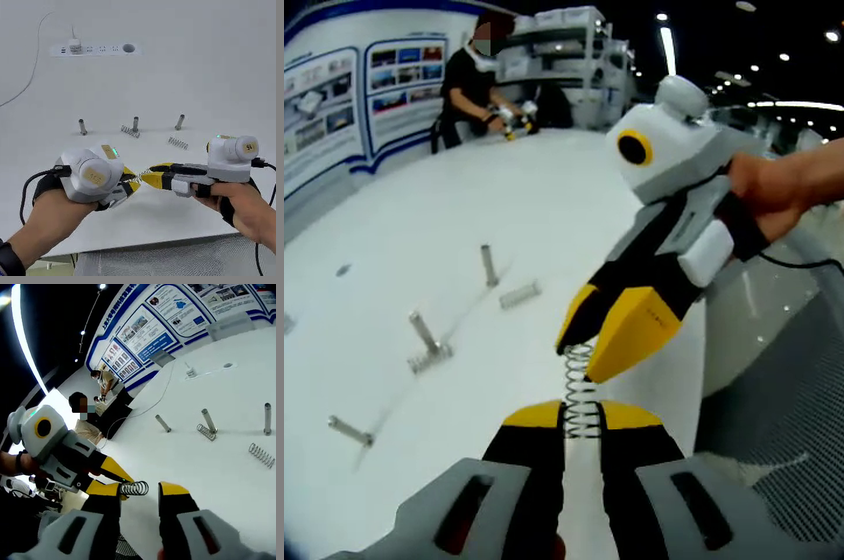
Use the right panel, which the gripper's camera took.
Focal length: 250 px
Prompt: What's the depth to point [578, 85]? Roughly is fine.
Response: The camera is 237 cm from point [578, 85].

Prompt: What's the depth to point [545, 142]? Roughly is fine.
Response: The camera is 107 cm from point [545, 142].

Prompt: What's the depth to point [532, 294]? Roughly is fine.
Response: The camera is 30 cm from point [532, 294].

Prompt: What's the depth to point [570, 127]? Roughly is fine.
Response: The camera is 197 cm from point [570, 127].

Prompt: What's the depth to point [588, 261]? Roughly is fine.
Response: The camera is 36 cm from point [588, 261].

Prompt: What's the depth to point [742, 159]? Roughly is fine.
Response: The camera is 13 cm from point [742, 159].

